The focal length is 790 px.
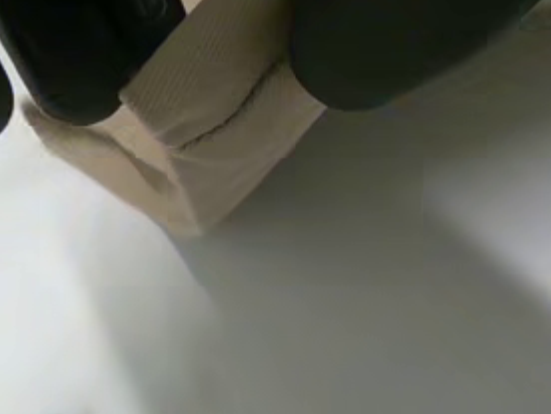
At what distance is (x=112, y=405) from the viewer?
0.221 m

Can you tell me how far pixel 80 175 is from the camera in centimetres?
30.4

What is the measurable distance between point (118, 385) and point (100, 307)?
0.032 meters

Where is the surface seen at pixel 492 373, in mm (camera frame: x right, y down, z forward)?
(45, 35, 178)

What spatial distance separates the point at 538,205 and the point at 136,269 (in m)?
0.122

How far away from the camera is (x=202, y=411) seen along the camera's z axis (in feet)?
0.678

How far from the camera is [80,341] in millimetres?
244

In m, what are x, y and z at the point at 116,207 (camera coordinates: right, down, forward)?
(-0.057, 0.000, 0.278)

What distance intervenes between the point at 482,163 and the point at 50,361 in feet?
0.464

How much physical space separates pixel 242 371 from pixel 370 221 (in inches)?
2.07

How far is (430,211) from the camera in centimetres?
21.1

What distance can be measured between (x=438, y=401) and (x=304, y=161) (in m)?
0.090

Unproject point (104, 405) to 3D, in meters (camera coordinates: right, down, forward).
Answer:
(-0.049, 0.056, 0.223)

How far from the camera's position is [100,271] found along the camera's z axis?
0.856 feet

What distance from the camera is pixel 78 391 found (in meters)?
0.231

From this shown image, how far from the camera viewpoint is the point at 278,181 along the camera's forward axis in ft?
0.808

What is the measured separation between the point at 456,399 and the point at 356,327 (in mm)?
31

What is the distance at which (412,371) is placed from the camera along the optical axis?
0.613ft
